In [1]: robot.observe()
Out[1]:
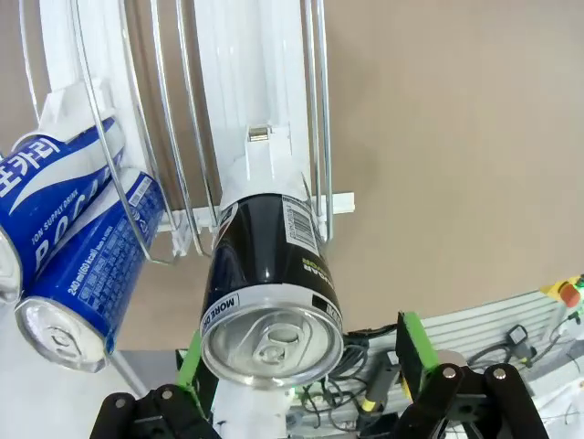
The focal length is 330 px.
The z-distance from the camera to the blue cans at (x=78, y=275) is 12.3 centimeters.
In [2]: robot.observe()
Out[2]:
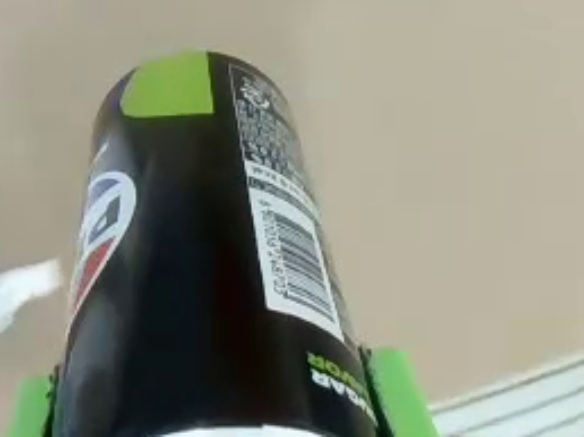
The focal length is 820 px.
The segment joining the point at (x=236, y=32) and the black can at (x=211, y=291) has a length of 31.5 centimeters.
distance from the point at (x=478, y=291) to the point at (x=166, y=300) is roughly 40.0 centimeters
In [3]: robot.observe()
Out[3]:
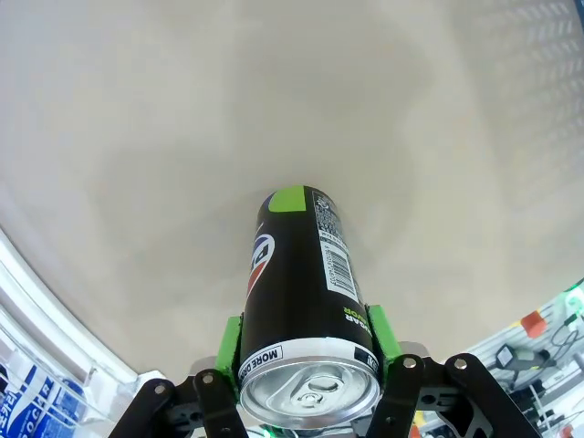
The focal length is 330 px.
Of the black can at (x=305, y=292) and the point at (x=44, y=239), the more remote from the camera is the point at (x=44, y=239).
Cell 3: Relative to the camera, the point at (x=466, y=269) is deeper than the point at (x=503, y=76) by 8.7 centimeters.
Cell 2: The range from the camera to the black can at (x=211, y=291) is 12.9 centimeters.
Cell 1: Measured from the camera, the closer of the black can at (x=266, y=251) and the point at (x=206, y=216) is the black can at (x=266, y=251).
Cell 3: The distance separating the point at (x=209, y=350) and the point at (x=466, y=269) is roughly 26.2 centimeters.
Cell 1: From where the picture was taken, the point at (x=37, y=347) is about 12.0 centimeters away.
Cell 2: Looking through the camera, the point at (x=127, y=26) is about 41.1 centimeters away.
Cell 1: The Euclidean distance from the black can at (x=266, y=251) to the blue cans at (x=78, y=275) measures 8.6 centimeters.
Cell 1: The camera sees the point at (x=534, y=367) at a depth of 75.8 centimeters.
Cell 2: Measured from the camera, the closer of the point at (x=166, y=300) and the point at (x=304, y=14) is the point at (x=166, y=300).
